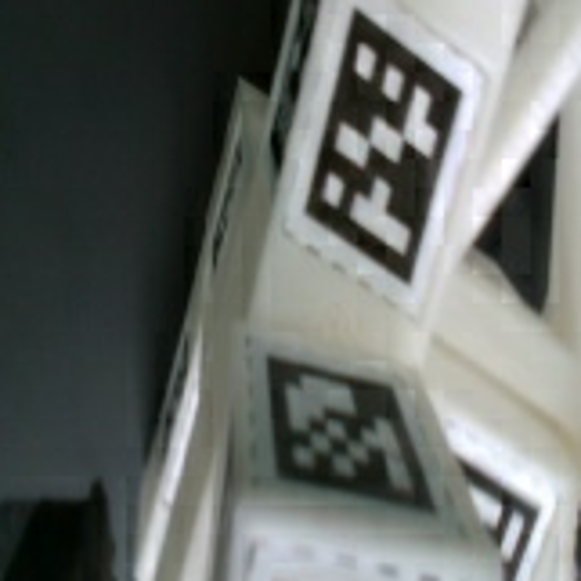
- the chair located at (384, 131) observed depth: 0.095 m.
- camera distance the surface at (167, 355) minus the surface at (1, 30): 0.027 m.
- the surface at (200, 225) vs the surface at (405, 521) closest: The surface at (405, 521).
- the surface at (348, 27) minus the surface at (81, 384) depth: -0.106 m.
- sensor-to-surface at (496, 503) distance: 0.111 m.
